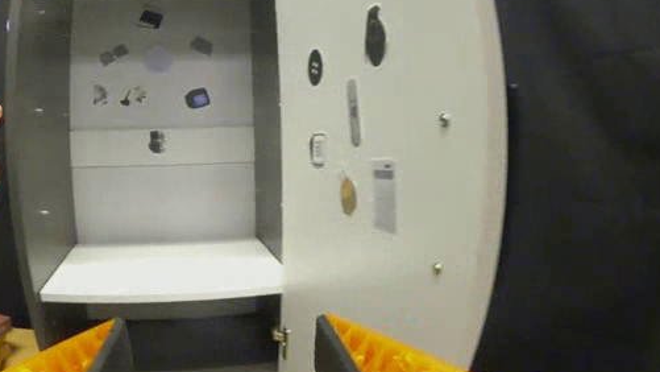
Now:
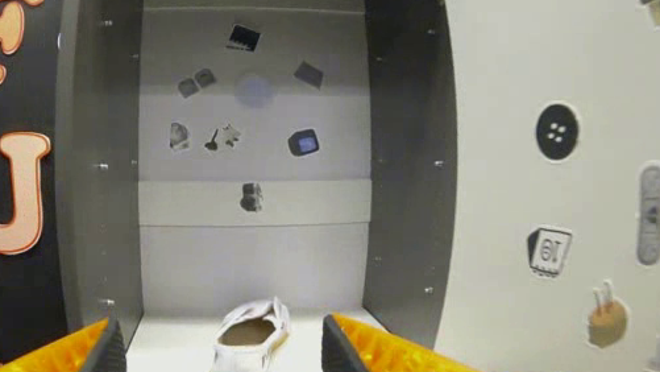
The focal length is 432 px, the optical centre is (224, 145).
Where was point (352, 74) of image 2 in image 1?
[236, 44]
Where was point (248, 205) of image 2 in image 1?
[155, 148]
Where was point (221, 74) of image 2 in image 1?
[133, 47]
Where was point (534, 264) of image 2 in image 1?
[313, 161]
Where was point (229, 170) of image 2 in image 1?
[139, 121]
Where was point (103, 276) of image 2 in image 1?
[39, 192]
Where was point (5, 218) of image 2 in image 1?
out of view
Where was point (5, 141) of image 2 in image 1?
out of view
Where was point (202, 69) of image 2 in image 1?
[118, 43]
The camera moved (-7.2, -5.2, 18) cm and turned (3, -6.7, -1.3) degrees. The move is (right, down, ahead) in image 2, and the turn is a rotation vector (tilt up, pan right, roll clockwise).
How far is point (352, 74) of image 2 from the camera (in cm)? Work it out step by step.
Match in image 1: (236, 44)
Lens distortion: too large to triangulate
Depth ≈ 64.3 cm
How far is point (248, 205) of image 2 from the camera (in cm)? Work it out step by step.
Match in image 1: (155, 148)
Lens distortion: too large to triangulate
Depth ≈ 63.8 cm
